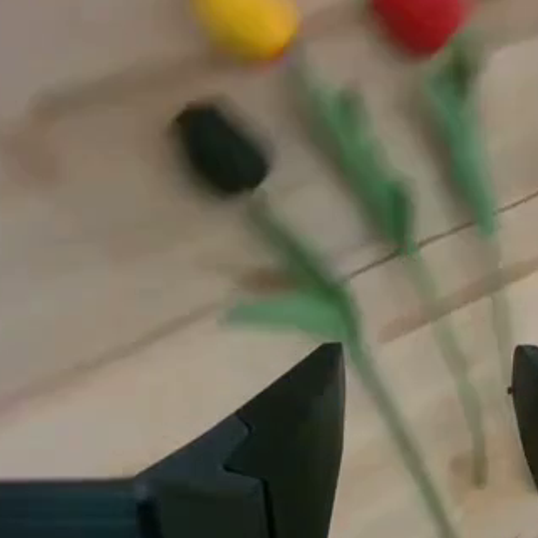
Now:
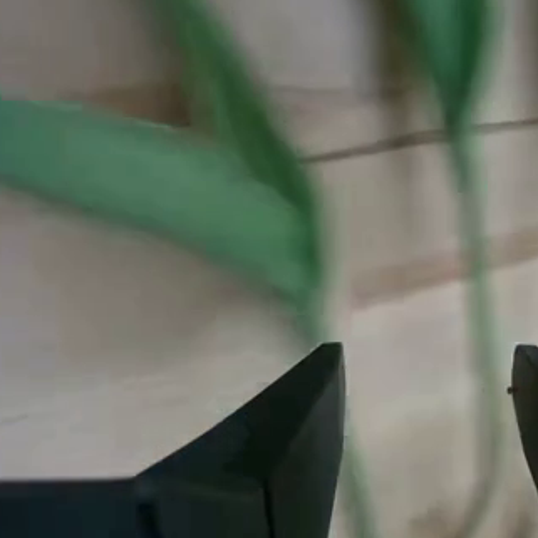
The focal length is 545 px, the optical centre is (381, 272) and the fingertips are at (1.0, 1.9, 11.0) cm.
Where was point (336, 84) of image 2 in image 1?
[349, 243]
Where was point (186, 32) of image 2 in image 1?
[274, 236]
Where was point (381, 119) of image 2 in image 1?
[374, 251]
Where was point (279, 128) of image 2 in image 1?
[327, 268]
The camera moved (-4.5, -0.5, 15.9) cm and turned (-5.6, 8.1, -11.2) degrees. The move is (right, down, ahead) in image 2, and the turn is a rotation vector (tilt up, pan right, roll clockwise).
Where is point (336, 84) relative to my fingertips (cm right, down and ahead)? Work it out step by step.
Match in image 1: (349, 243)
Lens distortion: small
With the camera's turn undone = (349, 243) rotated by (5.6, -8.1, 11.2) degrees = (282, 175)
Parallax in y = 175 - 84 = 91 px
Pixels from centre = 175 - 272 = -97 px
Depth = (focal length * move down - pixels from centre * move ahead) / parallax = (545 * (-0.5) - (-97) * 15.9) / 91 = (-272.5 - (-1542.3)) / 91 = 1269.8 / 91 = 14.0 cm
Right of the camera = (x - centre x) * depth / focal length = (336 - 381) * 14.0 / 545 = -1.2 cm
Down from the camera = (y - centre y) * depth / focal length = (84 - 272) * 14.0 / 545 = -4.8 cm
From the fingertips = (right, down, depth) - fingertips = (-1.2, -4.8, 14.0) - (1.0, 1.9, 11.0) = (-2.2, -6.7, 3.0) cm
Would closing now pinch that exact spot? no
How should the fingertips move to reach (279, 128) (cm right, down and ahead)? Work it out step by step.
Match in image 1: (327, 268)
Lens distortion: small
With the camera's turn undone = (327, 268) rotated by (5.6, -8.1, 11.2) degrees = (255, 196)
Parallax in y = 196 - 128 = 68 px
Pixels from centre = 196 - 272 = -76 px
Depth = (focal length * move down - pixels from centre * move ahead) / parallax = (545 * (-0.5) - (-76) * 15.9) / 68 = (-272.5 - (-1208.4)) / 68 = 935.9 / 68 = 13.8 cm
Right of the camera = (x - centre x) * depth / focal length = (279 - 381) * 13.8 / 545 = -2.6 cm
Down from the camera = (y - centre y) * depth / focal length = (128 - 272) * 13.8 / 545 = -3.6 cm
From the fingertips = (right, down, depth) - fingertips = (-2.6, -3.6, 13.8) - (1.0, 1.9, 11.0) = (-3.6, -5.5, 2.8) cm
Would closing now pinch that exact spot? no
